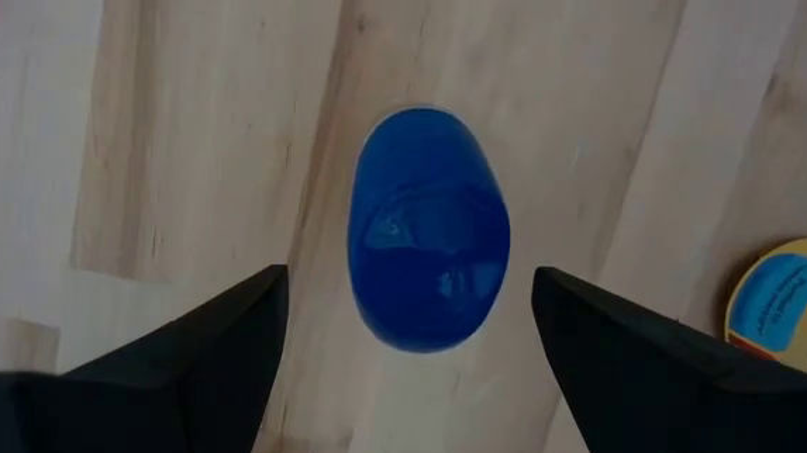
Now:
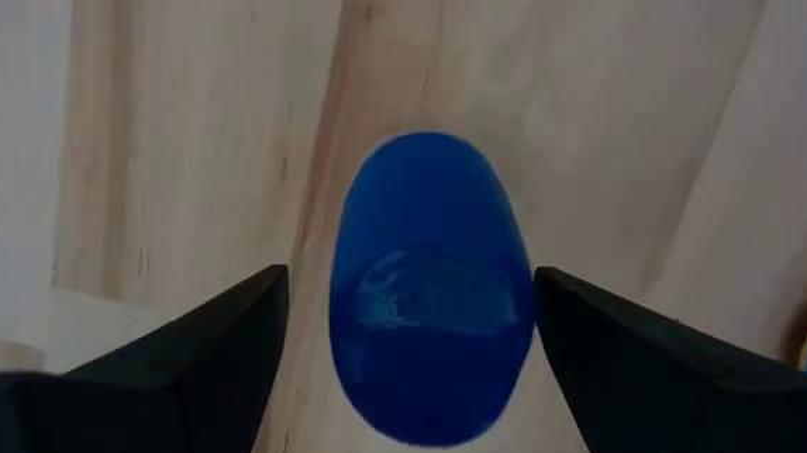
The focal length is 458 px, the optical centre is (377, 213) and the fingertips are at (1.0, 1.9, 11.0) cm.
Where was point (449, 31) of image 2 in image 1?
[430, 39]
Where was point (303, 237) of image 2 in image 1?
[304, 216]
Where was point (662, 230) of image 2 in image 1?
[610, 207]
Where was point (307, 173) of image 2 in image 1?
[309, 160]
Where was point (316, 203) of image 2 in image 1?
[316, 186]
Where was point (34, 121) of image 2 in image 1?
[61, 116]
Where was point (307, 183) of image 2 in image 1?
[309, 168]
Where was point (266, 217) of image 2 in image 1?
[272, 200]
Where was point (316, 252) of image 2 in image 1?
[316, 230]
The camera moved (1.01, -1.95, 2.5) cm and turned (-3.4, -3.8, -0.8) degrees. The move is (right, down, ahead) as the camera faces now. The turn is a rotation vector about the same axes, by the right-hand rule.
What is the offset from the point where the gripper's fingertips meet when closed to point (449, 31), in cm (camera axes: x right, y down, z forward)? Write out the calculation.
Same point in image 1: (430, 39)
Lens distortion: small
With the camera's turn undone = (430, 39) rotated by (3.4, 3.8, 0.8) degrees = (466, 6)
Parallax in y = 6 - 31 = -25 px
Pixels from centre = 6 - 213 = -207 px
Depth = (focal length * move down - pixels from centre * move ahead) / parallax = (458 * (-1.95) - (-207) * 2.5) / (-25) = (-893.1 - (-517.5)) / (-25) = -375.6 / (-25) = 15.0 cm
Right of the camera = (x - centre x) * depth / focal length = (449 - 377) * 15.0 / 458 = 2.4 cm
Down from the camera = (y - centre y) * depth / focal length = (31 - 213) * 15.0 / 458 = -6.0 cm
From the fingertips = (right, down, depth) - fingertips = (2.4, -6.0, 15.0) - (1.0, 1.9, 11.0) = (1.4, -7.9, 4.0) cm
Between the fingers? no
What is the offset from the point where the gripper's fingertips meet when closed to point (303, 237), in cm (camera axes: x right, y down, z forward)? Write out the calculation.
Same point in image 1: (304, 216)
Lens distortion: small
With the camera's turn undone = (304, 216) rotated by (3.4, 3.8, 0.8) degrees = (335, 188)
Parallax in y = 188 - 237 = -49 px
Pixels from centre = 188 - 213 = -25 px
Depth = (focal length * move down - pixels from centre * move ahead) / parallax = (458 * (-1.95) - (-25) * 2.5) / (-49) = (-893.1 - (-62.5)) / (-49) = -830.6 / (-49) = 17.0 cm
Right of the camera = (x - centre x) * depth / focal length = (303 - 377) * 17.0 / 458 = -2.7 cm
Down from the camera = (y - centre y) * depth / focal length = (237 - 213) * 17.0 / 458 = 0.9 cm
From the fingertips = (right, down, depth) - fingertips = (-2.7, 0.9, 17.0) - (1.0, 1.9, 11.0) = (-3.7, -1.0, 6.0) cm
Between the fingers? no
